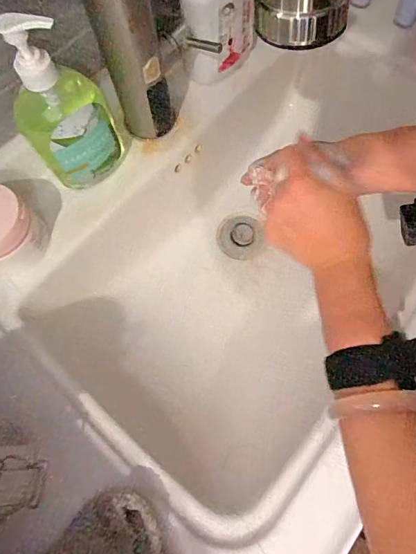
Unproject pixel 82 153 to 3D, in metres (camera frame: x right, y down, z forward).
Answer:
(-0.126, -0.125, 0.396)

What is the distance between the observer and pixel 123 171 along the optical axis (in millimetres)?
462

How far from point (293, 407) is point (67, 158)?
354 mm

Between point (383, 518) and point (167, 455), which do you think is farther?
point (167, 455)

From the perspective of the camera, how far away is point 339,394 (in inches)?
10.67

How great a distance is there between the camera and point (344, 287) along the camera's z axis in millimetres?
295

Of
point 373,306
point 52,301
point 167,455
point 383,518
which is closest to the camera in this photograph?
point 383,518

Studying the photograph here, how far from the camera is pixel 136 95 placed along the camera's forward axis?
0.420 m

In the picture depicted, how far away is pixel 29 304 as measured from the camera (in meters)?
0.429

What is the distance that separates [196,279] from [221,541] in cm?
29.2

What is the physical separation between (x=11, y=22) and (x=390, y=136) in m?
0.304

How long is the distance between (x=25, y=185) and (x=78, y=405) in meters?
0.245

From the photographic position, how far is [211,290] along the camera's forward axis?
542mm

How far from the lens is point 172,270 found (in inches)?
21.29

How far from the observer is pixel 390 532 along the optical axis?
0.738 ft

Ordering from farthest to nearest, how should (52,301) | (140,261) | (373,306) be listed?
(140,261), (52,301), (373,306)

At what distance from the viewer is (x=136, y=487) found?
1.157 ft

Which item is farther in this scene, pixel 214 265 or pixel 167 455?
pixel 214 265

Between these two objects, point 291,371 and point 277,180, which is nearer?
point 277,180

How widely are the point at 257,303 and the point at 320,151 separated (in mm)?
256

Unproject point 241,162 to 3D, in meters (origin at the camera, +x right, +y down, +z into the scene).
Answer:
(0.051, -0.173, 0.584)

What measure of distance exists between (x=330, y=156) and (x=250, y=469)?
11.67 inches

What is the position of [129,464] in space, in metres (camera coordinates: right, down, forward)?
(-0.065, 0.155, 0.358)
